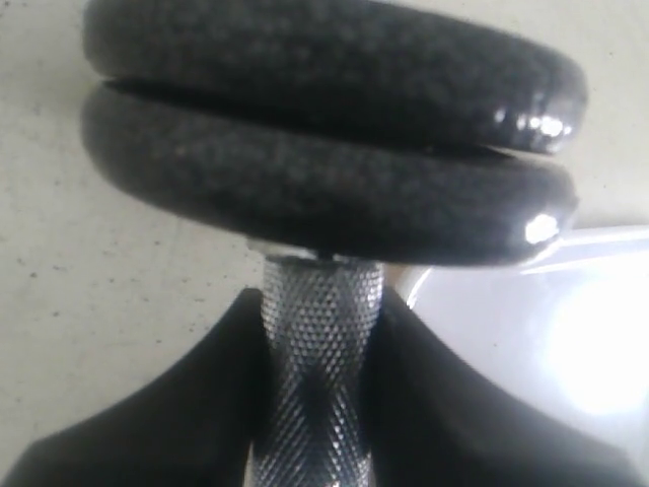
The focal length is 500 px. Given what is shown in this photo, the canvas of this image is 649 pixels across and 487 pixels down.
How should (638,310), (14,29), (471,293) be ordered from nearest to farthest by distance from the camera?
(14,29)
(471,293)
(638,310)

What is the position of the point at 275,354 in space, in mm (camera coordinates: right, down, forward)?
(-9, 25, 95)

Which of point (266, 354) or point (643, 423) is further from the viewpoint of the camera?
point (643, 423)

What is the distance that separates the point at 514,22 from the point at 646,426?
189 millimetres

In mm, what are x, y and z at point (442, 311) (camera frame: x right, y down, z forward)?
(37, 28, 155)

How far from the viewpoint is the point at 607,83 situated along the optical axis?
0.187 meters

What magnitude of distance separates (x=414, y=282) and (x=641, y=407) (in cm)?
15.0

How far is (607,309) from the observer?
0.666 ft

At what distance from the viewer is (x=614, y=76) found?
7.42 inches

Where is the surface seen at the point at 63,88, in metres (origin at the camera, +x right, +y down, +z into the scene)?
(-0.050, -0.026, 0.098)

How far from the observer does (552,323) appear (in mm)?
185

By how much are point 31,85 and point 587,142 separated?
0.177 metres

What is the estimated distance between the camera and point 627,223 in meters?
0.203

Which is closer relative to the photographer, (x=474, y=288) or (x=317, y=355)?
(x=317, y=355)

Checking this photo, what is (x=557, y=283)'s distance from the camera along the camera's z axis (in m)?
0.184

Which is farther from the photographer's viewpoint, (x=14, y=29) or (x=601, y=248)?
(x=601, y=248)

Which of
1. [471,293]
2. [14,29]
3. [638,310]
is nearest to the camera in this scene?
[14,29]

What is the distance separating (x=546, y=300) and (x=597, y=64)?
0.287ft

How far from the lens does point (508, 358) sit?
17.5 cm

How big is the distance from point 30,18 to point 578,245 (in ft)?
0.602

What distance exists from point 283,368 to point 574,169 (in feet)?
0.459

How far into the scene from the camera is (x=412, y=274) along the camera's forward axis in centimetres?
14.8

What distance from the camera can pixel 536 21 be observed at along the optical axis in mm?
163
